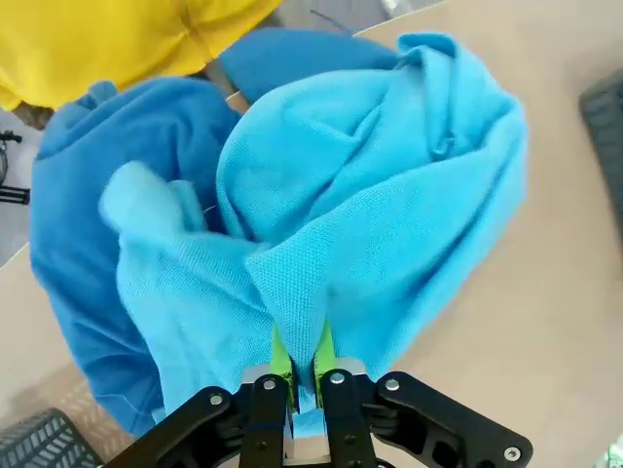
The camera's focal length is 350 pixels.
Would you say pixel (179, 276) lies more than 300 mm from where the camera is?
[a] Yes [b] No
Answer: b
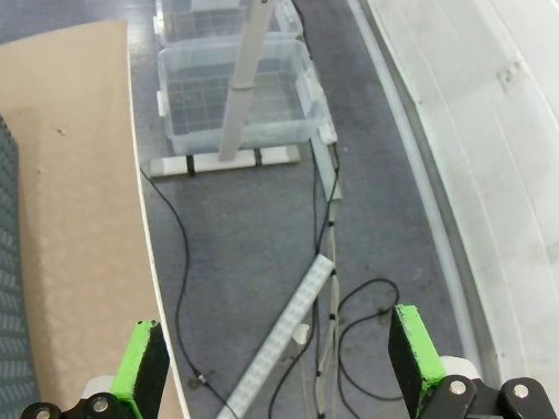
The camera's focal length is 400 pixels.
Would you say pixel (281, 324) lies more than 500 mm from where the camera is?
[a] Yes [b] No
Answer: a
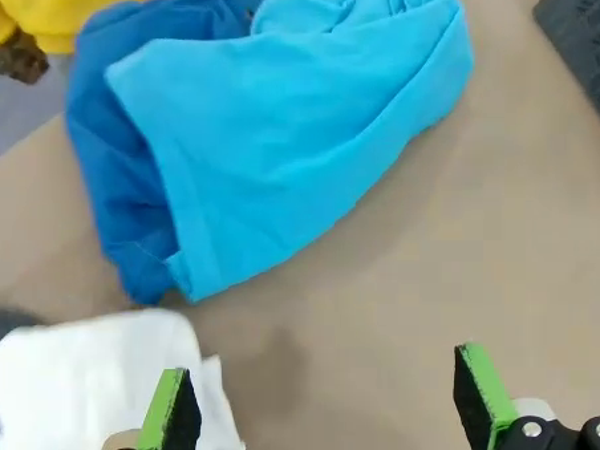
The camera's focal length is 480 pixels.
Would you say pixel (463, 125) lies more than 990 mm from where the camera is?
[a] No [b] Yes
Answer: a
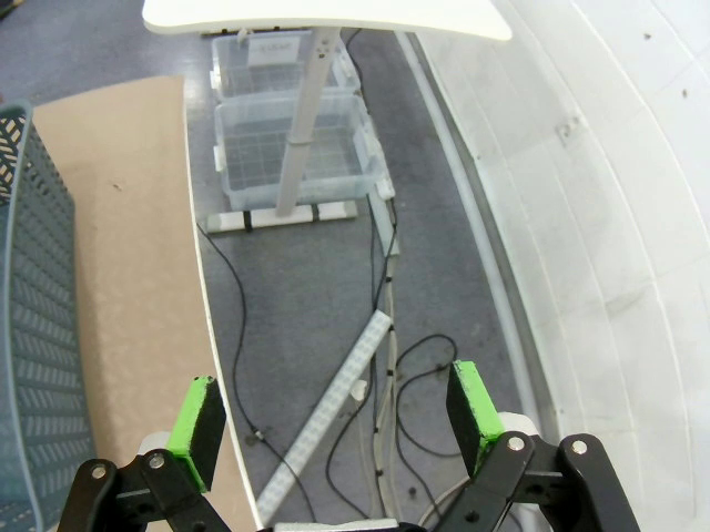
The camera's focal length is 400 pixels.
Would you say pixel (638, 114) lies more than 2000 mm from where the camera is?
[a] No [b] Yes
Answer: a
